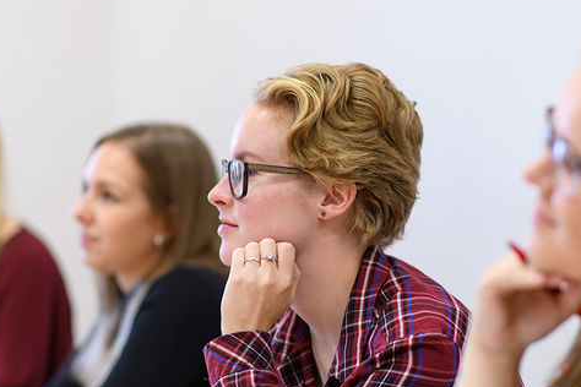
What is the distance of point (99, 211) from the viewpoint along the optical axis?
92.5 inches

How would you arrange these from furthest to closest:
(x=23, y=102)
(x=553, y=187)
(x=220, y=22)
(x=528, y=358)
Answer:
(x=23, y=102) > (x=220, y=22) > (x=528, y=358) > (x=553, y=187)

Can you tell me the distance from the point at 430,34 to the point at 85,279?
2.16m

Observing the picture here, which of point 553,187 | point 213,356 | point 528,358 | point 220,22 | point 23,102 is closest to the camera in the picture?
point 553,187

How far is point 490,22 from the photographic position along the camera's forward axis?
6.84 feet

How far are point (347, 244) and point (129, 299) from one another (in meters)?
0.91

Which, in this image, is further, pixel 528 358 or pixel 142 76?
pixel 142 76

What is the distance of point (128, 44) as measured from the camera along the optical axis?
145 inches

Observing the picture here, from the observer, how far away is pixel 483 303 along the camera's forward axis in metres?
1.07

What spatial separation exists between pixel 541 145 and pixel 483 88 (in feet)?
0.65

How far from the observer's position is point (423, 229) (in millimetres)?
2102

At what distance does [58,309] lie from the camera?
2726 millimetres

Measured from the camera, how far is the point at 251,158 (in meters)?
1.52

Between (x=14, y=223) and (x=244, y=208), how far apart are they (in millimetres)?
1479

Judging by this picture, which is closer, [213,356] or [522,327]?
[522,327]

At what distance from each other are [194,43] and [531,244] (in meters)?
2.32

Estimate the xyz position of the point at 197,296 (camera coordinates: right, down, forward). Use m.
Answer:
(-0.19, 0.21, 2.06)

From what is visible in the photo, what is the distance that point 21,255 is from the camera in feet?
8.95

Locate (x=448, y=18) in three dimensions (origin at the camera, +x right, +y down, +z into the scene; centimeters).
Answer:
(34, -38, 219)

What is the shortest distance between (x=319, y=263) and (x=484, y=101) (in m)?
0.73

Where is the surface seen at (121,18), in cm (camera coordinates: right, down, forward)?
(-60, -62, 371)

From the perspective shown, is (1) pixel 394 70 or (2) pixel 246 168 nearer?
(2) pixel 246 168

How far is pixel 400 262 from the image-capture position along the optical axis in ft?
5.11
